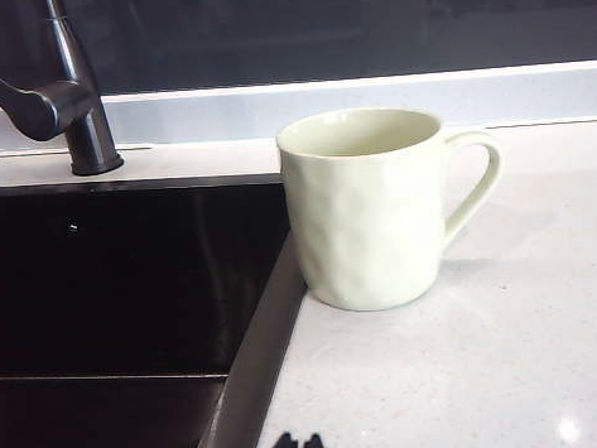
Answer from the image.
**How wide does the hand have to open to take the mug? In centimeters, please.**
11.9 cm

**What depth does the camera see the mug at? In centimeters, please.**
27.0 cm

